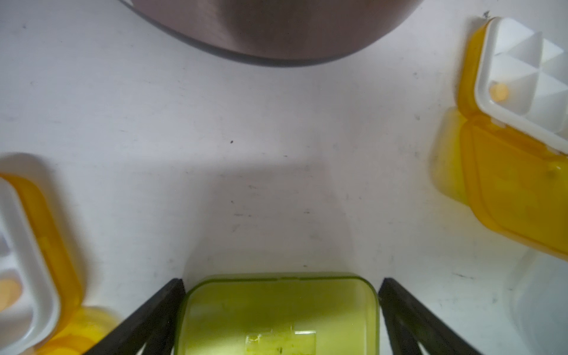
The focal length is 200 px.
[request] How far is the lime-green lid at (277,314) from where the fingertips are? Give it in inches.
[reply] 0.6 inches.
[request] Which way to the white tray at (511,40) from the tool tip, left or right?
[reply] Right.
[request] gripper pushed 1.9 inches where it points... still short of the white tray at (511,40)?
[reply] Yes.
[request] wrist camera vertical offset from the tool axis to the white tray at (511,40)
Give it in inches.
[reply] Up by 4.1 inches.
